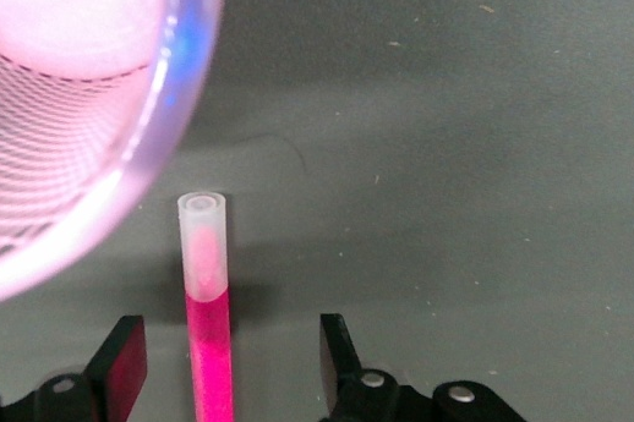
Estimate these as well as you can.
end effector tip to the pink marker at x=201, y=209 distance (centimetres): 5.4
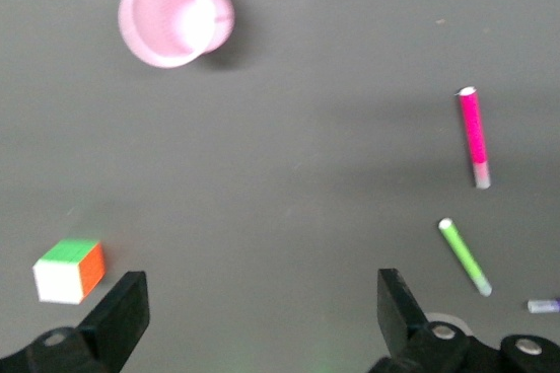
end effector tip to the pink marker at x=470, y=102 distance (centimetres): 39.5
